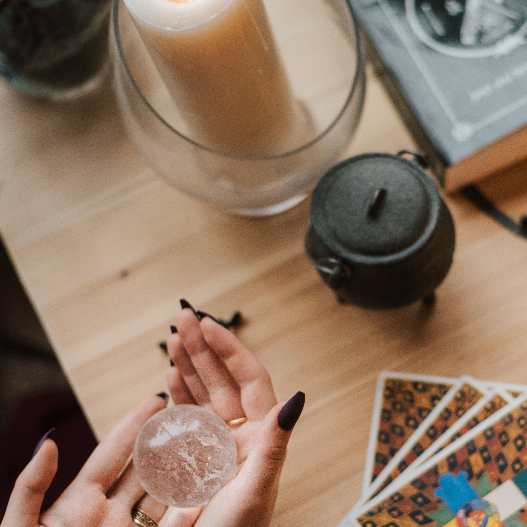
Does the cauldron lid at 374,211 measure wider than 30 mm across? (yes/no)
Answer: Yes.
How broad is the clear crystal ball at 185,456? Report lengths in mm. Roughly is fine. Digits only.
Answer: 49
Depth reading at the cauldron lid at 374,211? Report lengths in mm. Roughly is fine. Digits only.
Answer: 437
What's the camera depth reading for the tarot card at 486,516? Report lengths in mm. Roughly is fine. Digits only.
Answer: 473
